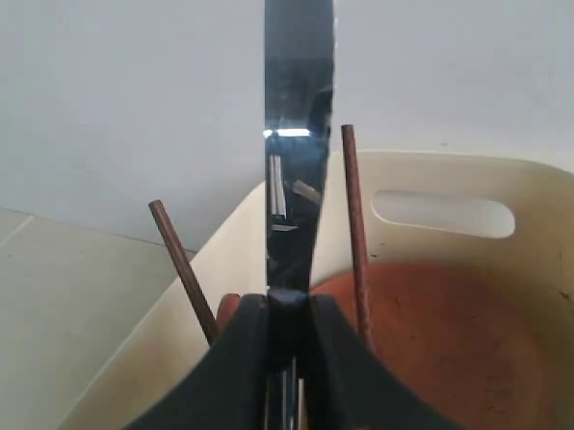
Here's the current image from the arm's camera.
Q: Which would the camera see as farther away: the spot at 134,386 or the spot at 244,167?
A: The spot at 244,167
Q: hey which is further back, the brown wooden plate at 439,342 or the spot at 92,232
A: The spot at 92,232
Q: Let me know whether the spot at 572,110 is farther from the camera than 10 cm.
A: Yes
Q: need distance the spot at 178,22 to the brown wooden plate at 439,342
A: 22.2 cm
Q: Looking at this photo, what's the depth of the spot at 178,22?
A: 26.6 cm
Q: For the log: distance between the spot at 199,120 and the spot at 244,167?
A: 4.4 cm
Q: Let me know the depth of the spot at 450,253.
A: 26.8 cm
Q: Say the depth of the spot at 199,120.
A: 32.0 cm
